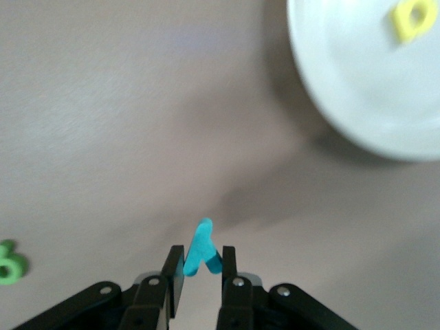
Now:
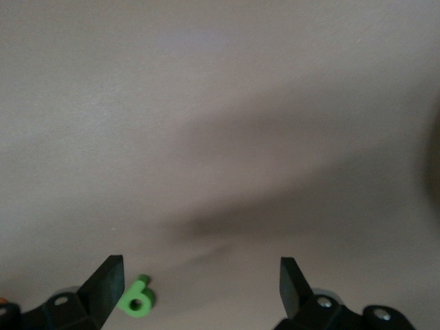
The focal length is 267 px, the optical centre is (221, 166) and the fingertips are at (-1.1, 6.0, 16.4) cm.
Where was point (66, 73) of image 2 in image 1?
out of view
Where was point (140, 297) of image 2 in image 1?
[5, 263]
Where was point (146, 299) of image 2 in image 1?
[14, 265]
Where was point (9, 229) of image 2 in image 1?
out of view
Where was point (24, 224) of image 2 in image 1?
out of view
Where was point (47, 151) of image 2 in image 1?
out of view
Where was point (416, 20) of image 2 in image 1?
out of view
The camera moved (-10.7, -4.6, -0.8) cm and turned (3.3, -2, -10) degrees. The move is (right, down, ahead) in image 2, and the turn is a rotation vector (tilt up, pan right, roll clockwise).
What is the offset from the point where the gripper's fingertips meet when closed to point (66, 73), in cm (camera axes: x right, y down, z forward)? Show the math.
Same point in image 1: out of view, so can't triangulate
Depth ≈ 18.6 cm
Right of the camera ≈ -11.0 cm
Down from the camera ≈ -6.5 cm
Offset = (right, down, depth) - fingertips = (-11.0, -6.5, 18.6) - (-1.1, 6.0, 16.4) = (-9.9, -12.5, 2.2) cm
Between the fingers? no
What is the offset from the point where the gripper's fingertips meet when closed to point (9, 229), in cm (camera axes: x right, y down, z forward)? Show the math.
Same point in image 1: out of view, so can't triangulate
Depth ≈ 20.8 cm
Right of the camera ≈ -16.8 cm
Down from the camera ≈ 5.0 cm
Offset = (right, down, depth) - fingertips = (-16.8, 5.0, 20.8) - (-1.1, 6.0, 16.4) = (-15.7, -1.0, 4.4) cm
Between the fingers? no
